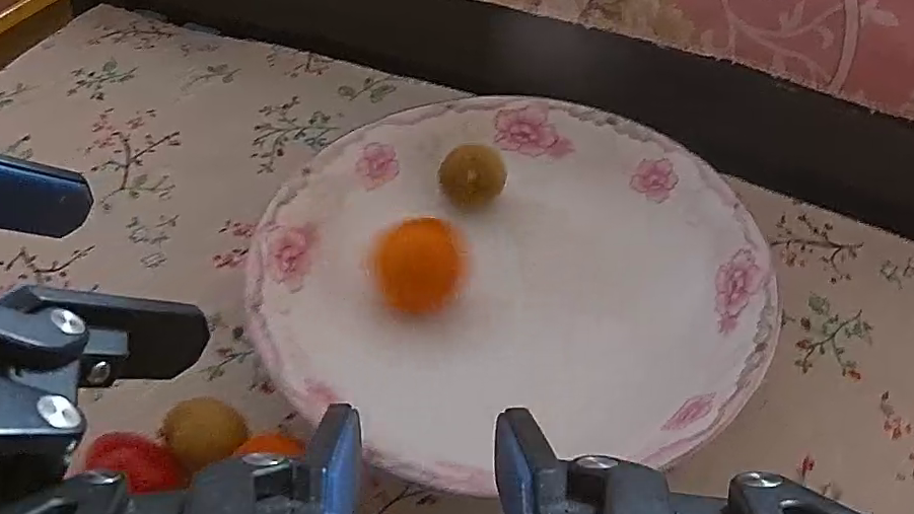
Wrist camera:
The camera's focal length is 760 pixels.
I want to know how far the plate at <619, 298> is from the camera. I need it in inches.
I'd estimate 11 inches.
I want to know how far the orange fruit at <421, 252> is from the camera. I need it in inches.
I'd estimate 10 inches.
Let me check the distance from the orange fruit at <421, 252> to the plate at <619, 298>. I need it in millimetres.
76 millimetres
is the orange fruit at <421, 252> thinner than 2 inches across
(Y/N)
Y
